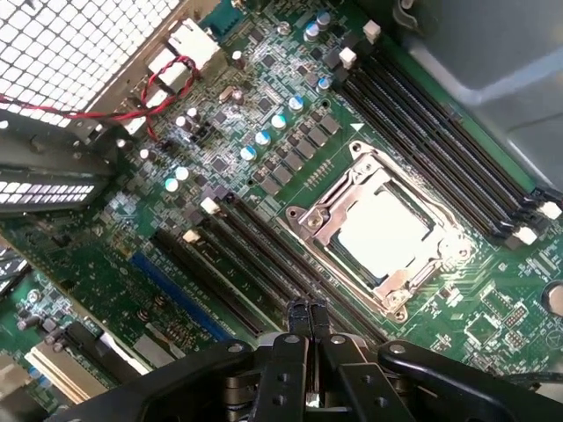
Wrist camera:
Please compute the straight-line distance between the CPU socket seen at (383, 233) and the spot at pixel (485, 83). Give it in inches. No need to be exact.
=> 4 in
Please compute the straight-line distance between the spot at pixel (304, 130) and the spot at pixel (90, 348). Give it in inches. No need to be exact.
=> 7 in
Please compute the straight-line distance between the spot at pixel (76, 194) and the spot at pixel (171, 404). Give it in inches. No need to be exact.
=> 6 in
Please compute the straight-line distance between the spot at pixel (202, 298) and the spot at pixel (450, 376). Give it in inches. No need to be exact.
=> 6 in
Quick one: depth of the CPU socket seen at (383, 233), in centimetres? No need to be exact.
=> 21 cm
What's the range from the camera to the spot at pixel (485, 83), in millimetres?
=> 187 mm
